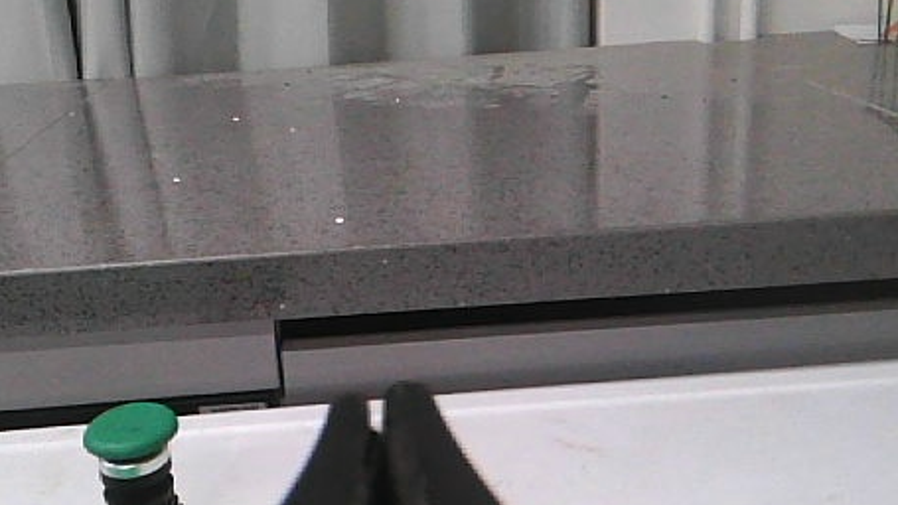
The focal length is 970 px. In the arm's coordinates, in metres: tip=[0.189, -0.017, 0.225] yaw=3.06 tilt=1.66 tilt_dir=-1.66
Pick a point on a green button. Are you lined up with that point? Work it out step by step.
Green button: pixel (129, 432)
Going straight down, the gripper lands: below the image
Error right in the image ~ -0.114 m
Error up in the image ~ 0.256 m
Image right, in the arm's axes = (cos(yaw), sin(yaw)) = (cos(3.06), sin(3.06)) = (-0.997, 0.082)
Image up, in the arm's axes = (-sin(yaw), cos(yaw)) = (-0.082, -0.997)
Move = error right * image right + error up * image up = -0.114 * (-0.997, 0.082) + 0.256 * (-0.082, -0.997) = (0.093, -0.265) m
New position = tip + move = (0.189, -0.017) + (0.093, -0.265) = (0.282, -0.282) m
Distance to move = sqrt(0.093**2 + (-0.265)**2) = 0.281 m
Lined up (within 0.02 m)? 0.281 >= 0.02, so no
